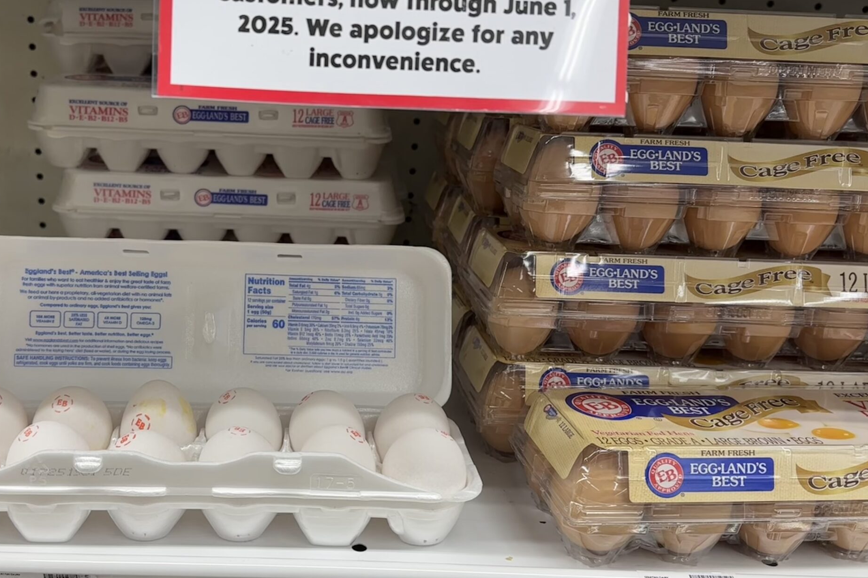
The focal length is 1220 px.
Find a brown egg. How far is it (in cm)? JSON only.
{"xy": [596, 503], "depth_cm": 66.8}
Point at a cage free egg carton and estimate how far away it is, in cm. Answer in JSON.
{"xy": [198, 131], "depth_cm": 84.9}
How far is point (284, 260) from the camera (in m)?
0.821
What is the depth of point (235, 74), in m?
0.611
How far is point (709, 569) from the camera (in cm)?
68.0
